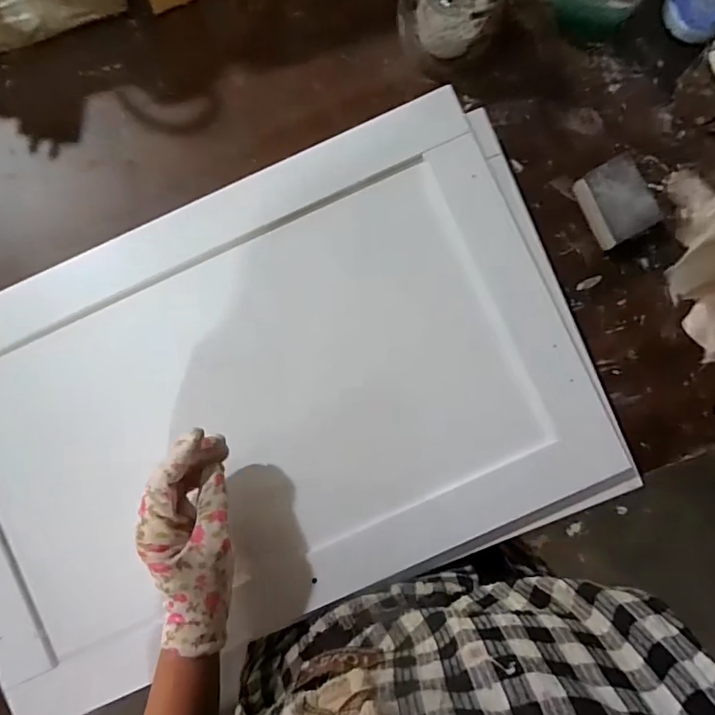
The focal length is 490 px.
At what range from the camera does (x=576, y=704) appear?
0.657 ft

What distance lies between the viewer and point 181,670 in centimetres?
31.0

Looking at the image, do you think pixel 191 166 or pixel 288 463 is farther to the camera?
pixel 191 166

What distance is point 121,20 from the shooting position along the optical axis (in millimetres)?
478

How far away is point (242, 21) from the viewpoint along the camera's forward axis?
48.8 cm

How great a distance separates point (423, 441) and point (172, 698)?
26.4 centimetres

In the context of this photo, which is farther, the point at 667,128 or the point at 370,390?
the point at 667,128

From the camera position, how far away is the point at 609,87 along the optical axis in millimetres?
492

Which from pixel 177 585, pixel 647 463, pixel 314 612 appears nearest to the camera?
pixel 177 585

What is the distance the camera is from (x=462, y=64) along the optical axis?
0.477 metres

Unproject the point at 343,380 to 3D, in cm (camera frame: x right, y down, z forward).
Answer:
(-1.4, 2.3, 42.2)

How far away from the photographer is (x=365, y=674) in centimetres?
23.3

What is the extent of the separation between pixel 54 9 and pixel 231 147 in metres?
0.187

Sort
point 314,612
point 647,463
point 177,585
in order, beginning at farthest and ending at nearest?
point 647,463
point 314,612
point 177,585

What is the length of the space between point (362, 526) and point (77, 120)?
1.499 feet

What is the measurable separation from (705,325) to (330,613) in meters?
0.343

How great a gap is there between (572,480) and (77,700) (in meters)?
0.459

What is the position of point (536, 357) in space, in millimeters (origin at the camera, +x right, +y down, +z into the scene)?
(145, 3, 417)

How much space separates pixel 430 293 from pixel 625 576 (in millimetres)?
1093

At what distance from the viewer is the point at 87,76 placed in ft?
1.544

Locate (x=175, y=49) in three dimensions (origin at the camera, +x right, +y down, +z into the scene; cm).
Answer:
(-17.5, -28.6, 48.4)

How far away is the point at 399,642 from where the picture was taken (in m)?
0.277

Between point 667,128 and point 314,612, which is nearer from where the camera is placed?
point 314,612
